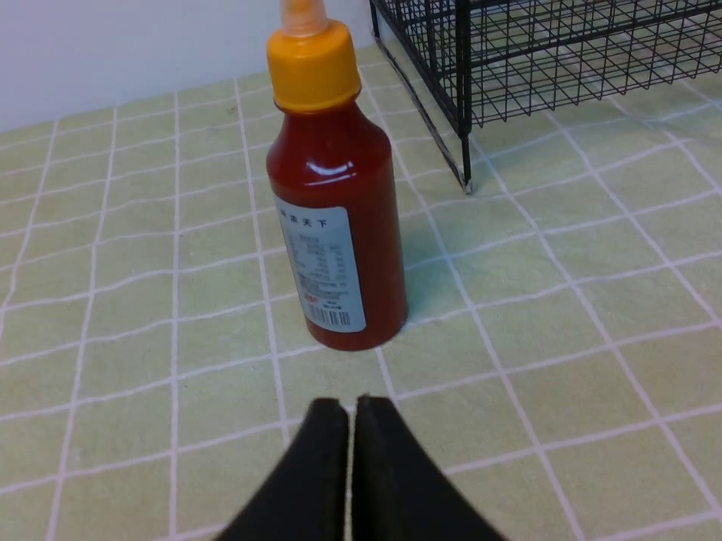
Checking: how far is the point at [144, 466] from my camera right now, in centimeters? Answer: roughly 27.8 centimeters
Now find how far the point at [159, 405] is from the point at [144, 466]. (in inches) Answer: roughly 1.2 inches
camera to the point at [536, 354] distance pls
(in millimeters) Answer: roughly 299 millimeters
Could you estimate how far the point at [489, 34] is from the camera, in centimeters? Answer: roughly 54.3 centimeters
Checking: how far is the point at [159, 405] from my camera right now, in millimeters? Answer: roughly 301 millimeters
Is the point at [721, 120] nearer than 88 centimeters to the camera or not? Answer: yes
